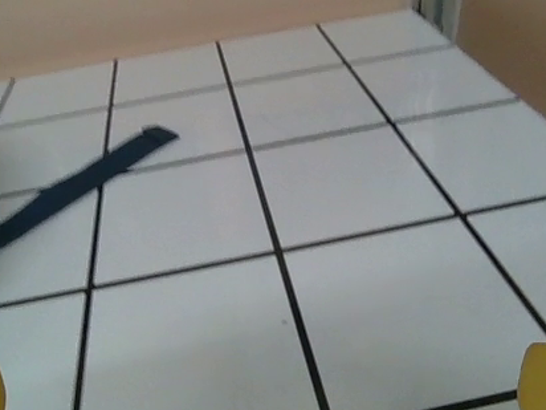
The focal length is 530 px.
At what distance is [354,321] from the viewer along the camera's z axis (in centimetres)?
24.0

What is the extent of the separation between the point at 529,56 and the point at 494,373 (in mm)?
310

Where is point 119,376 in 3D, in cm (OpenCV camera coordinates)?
(-6.7, 7.4, 22.7)

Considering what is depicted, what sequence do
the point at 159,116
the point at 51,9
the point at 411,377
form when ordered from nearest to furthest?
the point at 411,377 < the point at 159,116 < the point at 51,9

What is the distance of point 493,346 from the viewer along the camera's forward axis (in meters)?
0.225

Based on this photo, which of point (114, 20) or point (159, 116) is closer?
point (159, 116)

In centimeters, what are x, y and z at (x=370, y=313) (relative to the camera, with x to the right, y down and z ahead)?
(4.4, 4.9, 24.2)

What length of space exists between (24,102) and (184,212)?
0.231 metres

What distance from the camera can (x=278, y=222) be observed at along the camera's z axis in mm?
295

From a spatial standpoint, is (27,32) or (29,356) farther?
(27,32)

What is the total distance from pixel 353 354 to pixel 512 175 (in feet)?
0.512

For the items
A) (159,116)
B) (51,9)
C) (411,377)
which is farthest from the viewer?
(51,9)

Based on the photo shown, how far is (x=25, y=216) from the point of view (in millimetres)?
317

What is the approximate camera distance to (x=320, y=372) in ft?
0.728

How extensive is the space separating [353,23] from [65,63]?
0.291m

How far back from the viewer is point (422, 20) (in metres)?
0.496

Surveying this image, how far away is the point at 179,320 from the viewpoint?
24.8 cm

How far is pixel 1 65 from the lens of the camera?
505 millimetres

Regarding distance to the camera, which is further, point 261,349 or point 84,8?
point 84,8

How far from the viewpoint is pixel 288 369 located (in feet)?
0.735

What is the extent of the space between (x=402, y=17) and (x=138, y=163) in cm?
30.7

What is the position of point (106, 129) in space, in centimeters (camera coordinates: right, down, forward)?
(-12.8, -5.8, 39.4)

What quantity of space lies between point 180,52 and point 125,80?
66 millimetres
